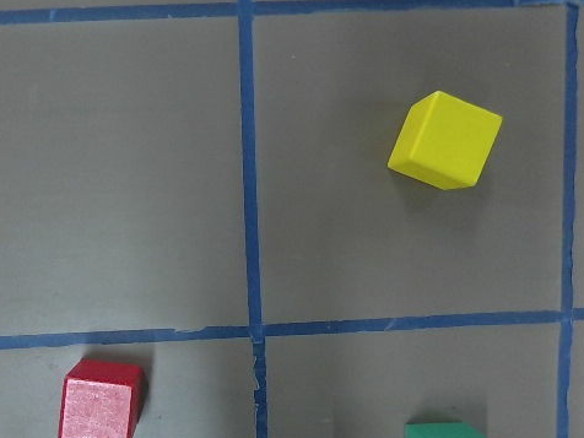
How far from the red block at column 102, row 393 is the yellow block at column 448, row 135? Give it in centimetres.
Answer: I get 28.8 centimetres.
